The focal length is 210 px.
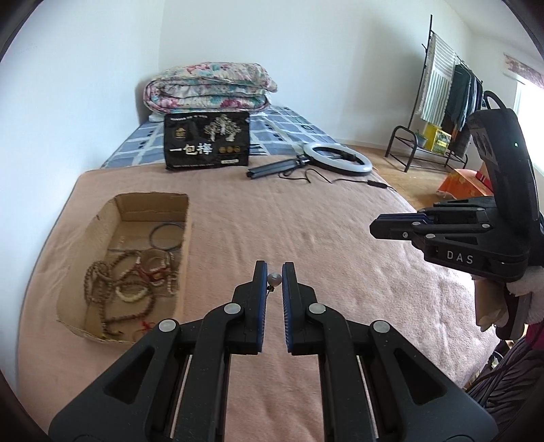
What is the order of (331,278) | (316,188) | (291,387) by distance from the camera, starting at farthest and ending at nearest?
1. (316,188)
2. (331,278)
3. (291,387)

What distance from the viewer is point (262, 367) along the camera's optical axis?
19.9cm

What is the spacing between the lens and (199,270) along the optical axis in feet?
0.978

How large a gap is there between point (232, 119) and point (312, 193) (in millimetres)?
286

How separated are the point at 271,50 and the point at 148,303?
5.609 ft

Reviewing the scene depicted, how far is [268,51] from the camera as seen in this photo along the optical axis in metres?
1.243

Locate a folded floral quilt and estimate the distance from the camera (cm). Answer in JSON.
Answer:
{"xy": [207, 88], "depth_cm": 94.1}

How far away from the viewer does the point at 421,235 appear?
129 mm

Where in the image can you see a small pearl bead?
[273, 279]

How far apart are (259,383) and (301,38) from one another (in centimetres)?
189.9

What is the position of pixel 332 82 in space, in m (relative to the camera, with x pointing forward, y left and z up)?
(1.507, -0.514, 1.145)

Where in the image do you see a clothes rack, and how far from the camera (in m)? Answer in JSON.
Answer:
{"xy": [423, 71], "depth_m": 1.179}

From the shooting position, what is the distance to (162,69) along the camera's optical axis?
1.099 metres

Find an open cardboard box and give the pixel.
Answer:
(186, 251)

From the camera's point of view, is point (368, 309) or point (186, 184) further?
point (186, 184)

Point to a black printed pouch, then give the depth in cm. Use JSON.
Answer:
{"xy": [207, 141], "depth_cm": 51.1}

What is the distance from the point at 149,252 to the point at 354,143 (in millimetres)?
2131

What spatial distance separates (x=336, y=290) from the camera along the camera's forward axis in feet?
0.973

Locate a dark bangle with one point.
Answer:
[167, 236]

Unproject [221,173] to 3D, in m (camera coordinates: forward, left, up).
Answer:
(0.530, 0.135, 0.107)

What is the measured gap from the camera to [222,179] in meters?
0.509

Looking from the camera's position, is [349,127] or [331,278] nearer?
[331,278]

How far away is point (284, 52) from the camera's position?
49.94 inches
